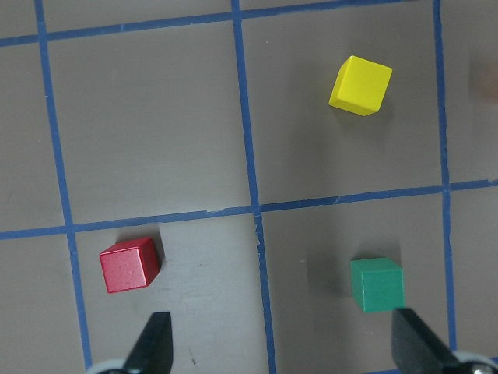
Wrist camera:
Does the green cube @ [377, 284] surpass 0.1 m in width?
no
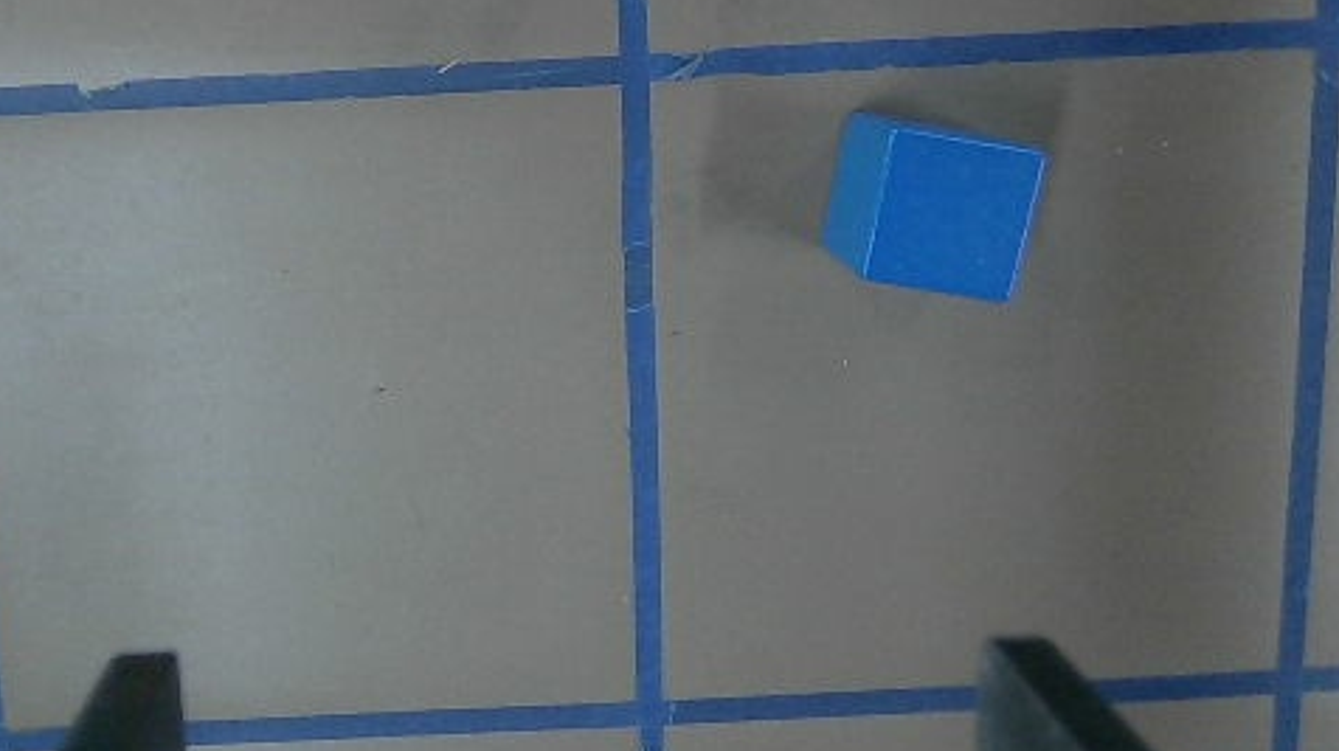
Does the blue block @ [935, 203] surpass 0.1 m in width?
no
